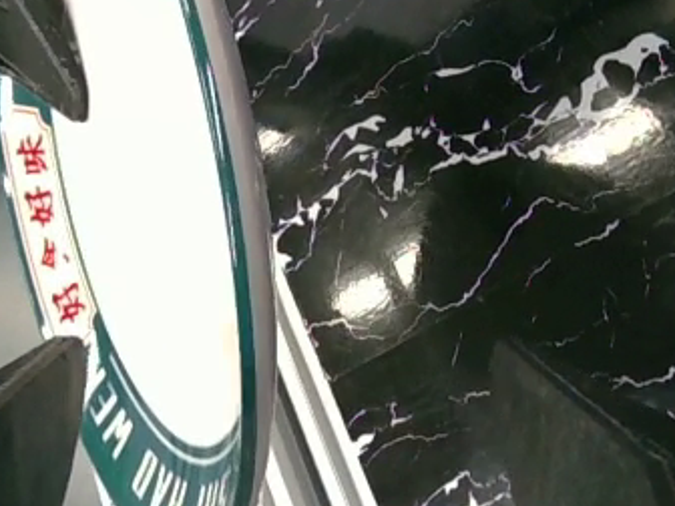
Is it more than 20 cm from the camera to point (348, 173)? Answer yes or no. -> yes
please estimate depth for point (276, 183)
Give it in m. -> 0.413 m
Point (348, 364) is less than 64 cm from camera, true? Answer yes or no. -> yes
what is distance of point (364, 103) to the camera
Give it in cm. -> 38.9 cm
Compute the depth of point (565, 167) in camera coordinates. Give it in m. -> 0.331 m
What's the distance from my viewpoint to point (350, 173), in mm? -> 388 mm
